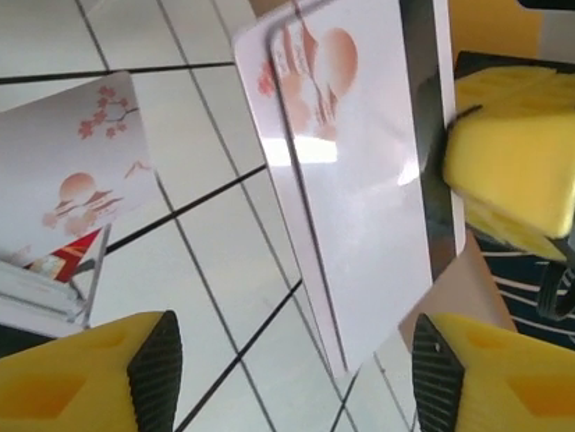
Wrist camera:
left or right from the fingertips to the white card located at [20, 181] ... Left.
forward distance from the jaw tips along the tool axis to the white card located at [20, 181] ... 8.3 cm.
